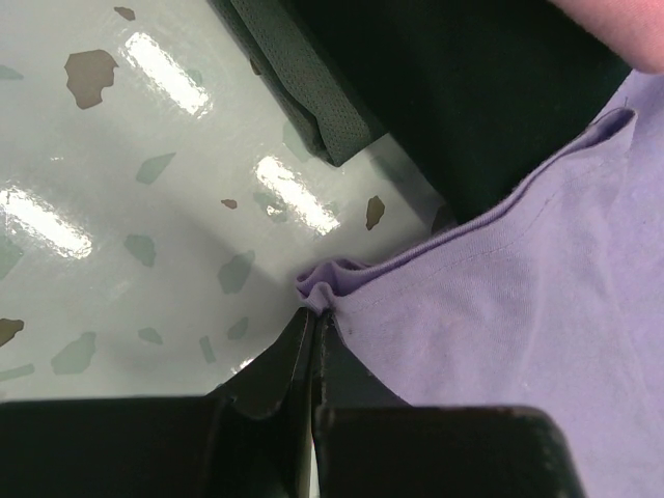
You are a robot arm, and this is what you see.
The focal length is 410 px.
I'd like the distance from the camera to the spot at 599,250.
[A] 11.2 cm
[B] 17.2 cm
B

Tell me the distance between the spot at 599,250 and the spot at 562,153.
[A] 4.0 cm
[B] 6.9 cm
B

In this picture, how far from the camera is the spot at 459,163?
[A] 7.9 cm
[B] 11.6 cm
B

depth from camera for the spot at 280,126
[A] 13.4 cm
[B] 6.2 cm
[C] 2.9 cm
A

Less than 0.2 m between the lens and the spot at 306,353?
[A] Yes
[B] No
A

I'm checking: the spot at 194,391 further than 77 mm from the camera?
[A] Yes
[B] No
A

